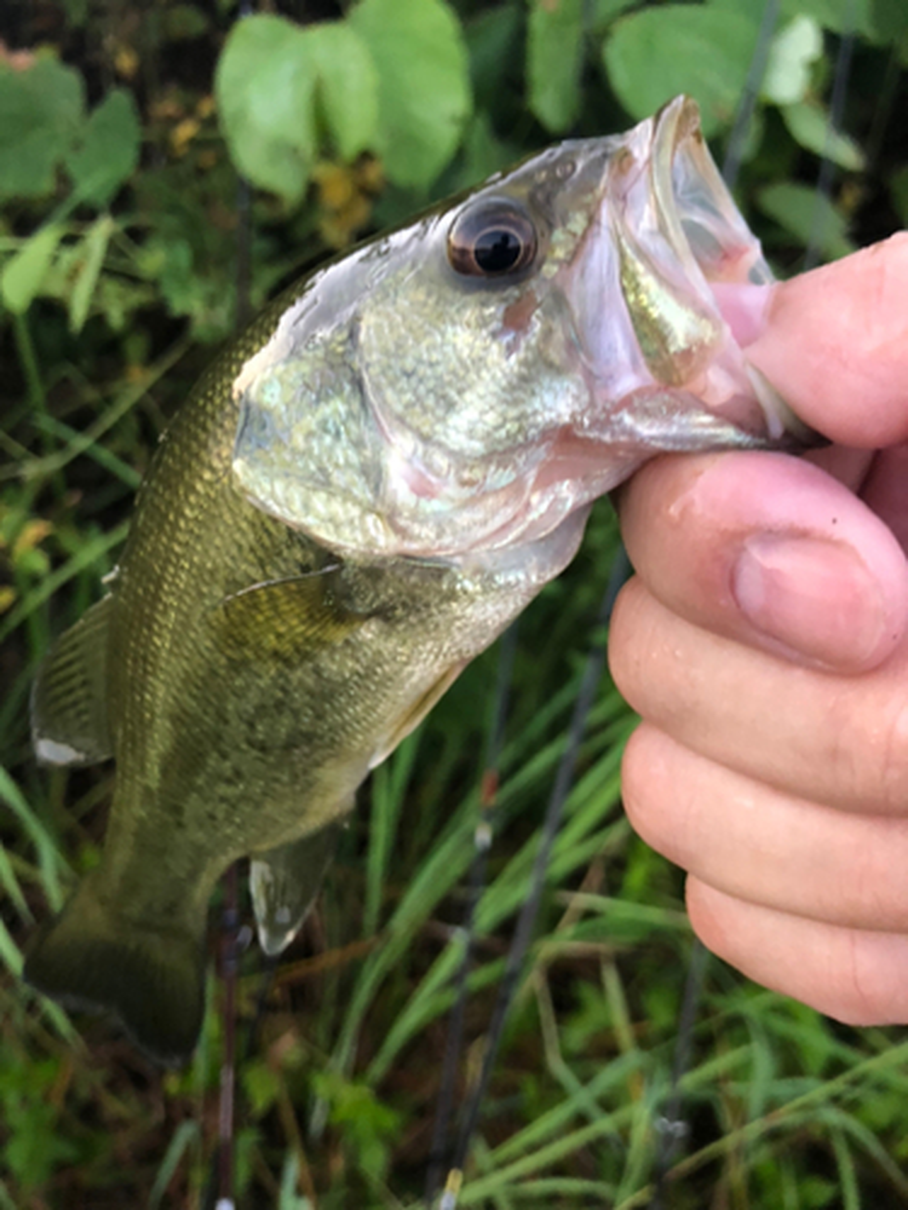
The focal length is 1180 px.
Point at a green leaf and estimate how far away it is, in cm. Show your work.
Position in the image: (269, 102)
Edge pixels: (260, 18), (286, 204)
Size in the image = √((286 - 260)² + (204 - 18)²) = 188 px
Real size ≈ 5.0 cm
Depth = focal length · real size / size in the image = 1180 · 5.0 / 188 = 31.4 cm
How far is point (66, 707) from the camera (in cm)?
31.4
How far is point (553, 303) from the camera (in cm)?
20.8
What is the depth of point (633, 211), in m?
0.200
